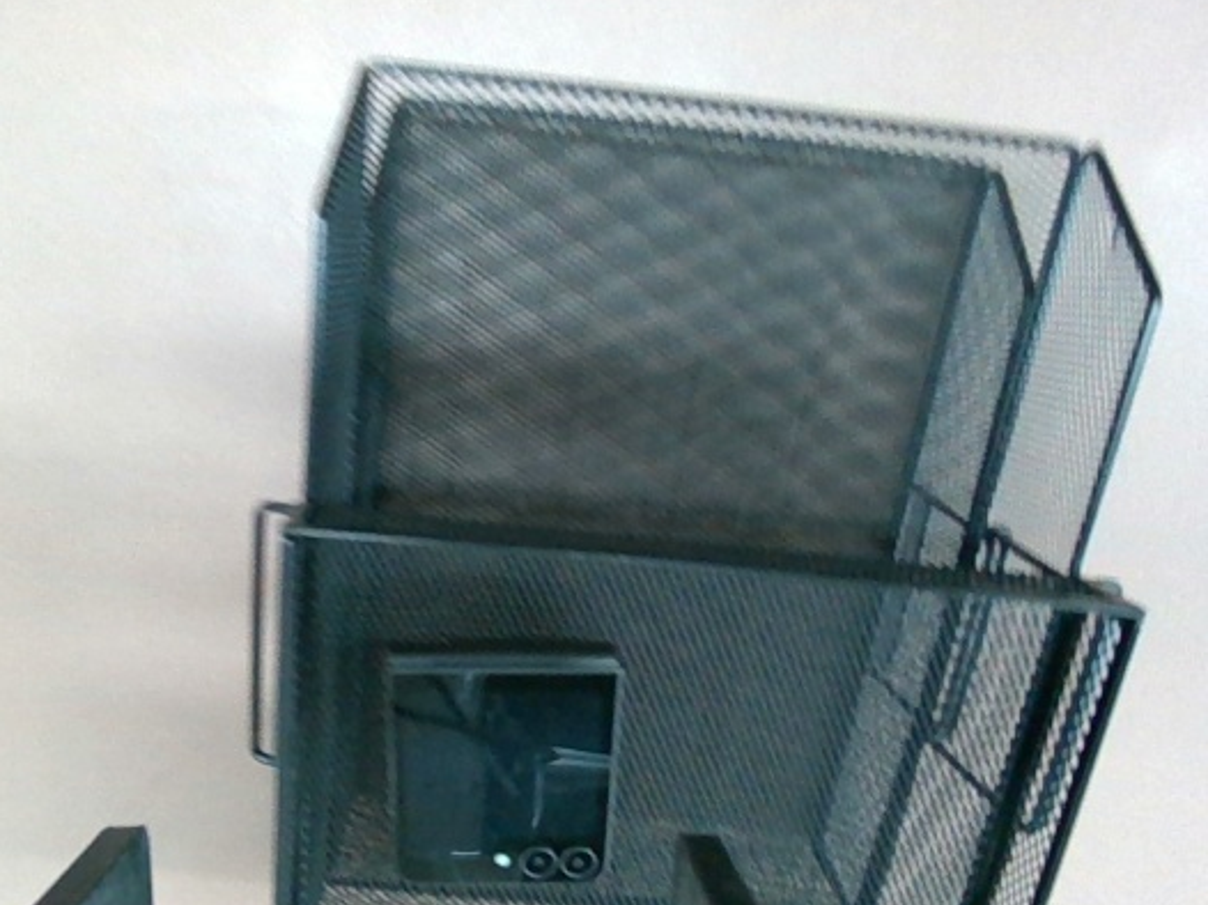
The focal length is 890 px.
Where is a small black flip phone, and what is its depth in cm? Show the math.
Location: (501, 766)
Edge pixels: (398, 768), (609, 768)
Size in the image = 609 - 398 = 211 px
Actual size ~ 6.7 cm
Depth = focal length * actual size / size in the image = 890 * 6.7 / 211 = 28.3 cm
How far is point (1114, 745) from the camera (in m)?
0.435
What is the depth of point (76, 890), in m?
0.126
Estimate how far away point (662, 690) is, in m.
0.421
